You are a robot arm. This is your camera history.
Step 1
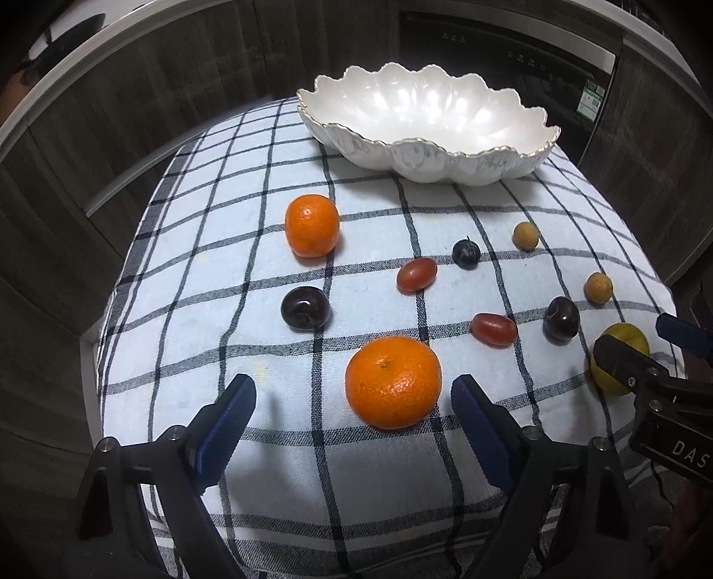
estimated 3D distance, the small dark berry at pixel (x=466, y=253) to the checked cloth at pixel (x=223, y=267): 0.181 metres
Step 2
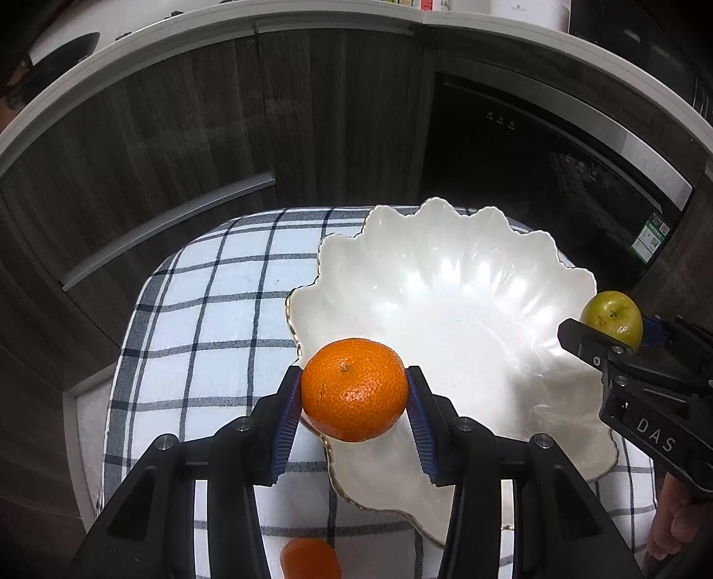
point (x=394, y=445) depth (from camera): 0.171 metres
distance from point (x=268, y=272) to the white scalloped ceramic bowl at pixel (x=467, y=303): 0.207 metres
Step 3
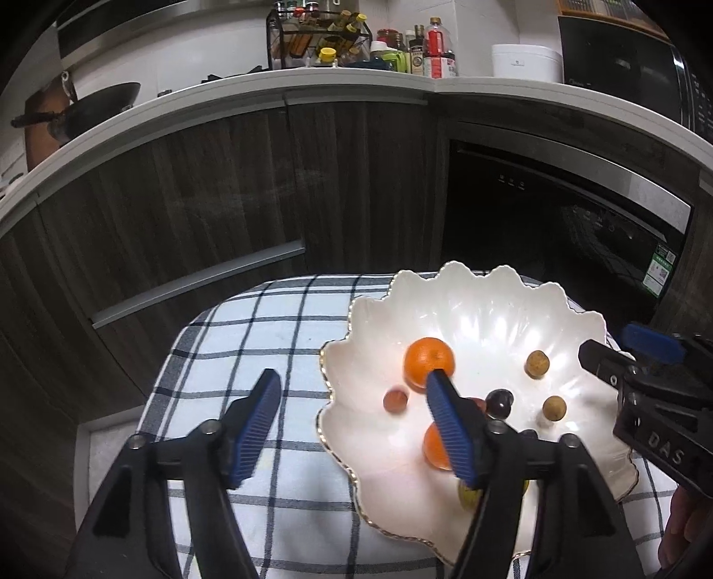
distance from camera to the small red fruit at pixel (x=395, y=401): 0.212 metres
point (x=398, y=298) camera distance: 0.268 metres
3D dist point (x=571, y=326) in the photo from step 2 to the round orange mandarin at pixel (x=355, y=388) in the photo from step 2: 0.126 metres
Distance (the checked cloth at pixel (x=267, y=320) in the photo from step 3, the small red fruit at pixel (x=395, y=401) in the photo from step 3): 0.190 metres
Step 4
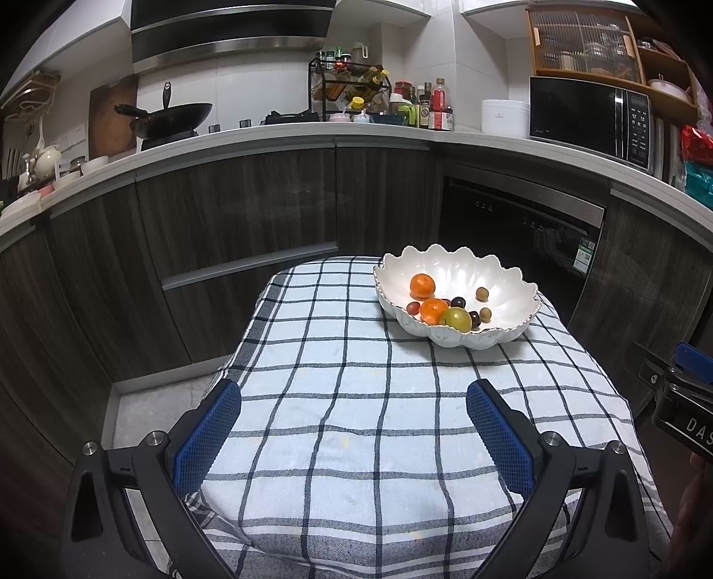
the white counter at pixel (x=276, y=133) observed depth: 0.613 metres
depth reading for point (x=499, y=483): 0.197 metres
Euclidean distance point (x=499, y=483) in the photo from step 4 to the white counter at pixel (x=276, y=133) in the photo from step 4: 0.834 metres
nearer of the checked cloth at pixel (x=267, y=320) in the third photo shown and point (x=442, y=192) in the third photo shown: The checked cloth at pixel (x=267, y=320) in the third photo shown
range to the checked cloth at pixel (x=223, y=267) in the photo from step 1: 0.196 metres
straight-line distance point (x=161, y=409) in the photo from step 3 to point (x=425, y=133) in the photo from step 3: 0.769 metres
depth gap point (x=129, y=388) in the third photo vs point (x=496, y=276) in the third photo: 0.302 metres
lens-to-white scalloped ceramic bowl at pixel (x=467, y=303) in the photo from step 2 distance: 0.254 metres
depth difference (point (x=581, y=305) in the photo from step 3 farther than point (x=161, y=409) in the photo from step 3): 0.206 metres
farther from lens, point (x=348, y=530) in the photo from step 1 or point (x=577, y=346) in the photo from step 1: Point (x=577, y=346) in the photo from step 1
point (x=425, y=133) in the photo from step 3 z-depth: 0.593 metres
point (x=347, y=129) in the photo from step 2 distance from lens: 0.534 metres
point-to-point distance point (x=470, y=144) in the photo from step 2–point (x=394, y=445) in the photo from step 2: 0.617 metres
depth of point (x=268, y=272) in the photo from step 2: 0.280 metres
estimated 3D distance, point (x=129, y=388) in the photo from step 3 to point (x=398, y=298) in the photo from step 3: 0.806 metres
